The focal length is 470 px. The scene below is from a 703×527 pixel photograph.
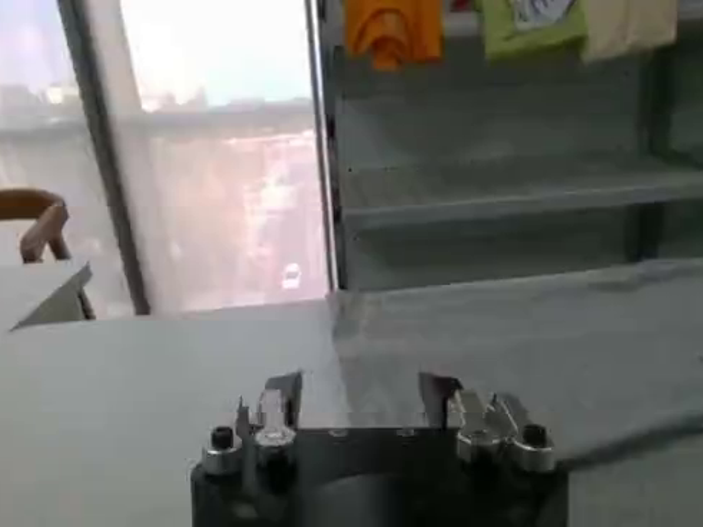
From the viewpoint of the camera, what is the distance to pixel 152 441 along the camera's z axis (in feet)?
0.98

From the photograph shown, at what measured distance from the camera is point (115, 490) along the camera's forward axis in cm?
26.2

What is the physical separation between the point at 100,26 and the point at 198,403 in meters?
1.46

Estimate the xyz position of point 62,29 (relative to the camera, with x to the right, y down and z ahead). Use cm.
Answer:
(-85.9, -69.5, 137.0)

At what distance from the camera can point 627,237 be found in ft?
4.76

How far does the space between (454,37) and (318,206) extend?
768 mm

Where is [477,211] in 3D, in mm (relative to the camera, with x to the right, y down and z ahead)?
(268, -111, 1019)

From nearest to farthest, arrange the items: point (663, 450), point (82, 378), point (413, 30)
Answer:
1. point (663, 450)
2. point (82, 378)
3. point (413, 30)

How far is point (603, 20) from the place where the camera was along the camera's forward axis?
0.91 metres

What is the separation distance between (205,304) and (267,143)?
0.62 metres

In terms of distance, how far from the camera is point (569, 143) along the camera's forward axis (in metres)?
1.37

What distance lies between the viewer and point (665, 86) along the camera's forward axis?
1.29 metres

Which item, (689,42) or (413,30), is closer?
(413,30)

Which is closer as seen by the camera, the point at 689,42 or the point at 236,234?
the point at 689,42

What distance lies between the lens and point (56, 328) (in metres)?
0.45

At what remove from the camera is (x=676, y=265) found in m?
0.50

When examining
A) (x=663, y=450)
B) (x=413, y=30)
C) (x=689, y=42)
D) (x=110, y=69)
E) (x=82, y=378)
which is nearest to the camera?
(x=663, y=450)

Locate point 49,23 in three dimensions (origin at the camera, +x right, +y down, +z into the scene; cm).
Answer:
(-89.4, -70.9, 136.2)

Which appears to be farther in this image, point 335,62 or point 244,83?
point 244,83

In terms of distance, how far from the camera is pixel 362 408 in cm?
31.7

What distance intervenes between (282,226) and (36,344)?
3.898ft

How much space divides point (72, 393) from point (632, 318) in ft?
1.51

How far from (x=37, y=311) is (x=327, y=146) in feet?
1.73
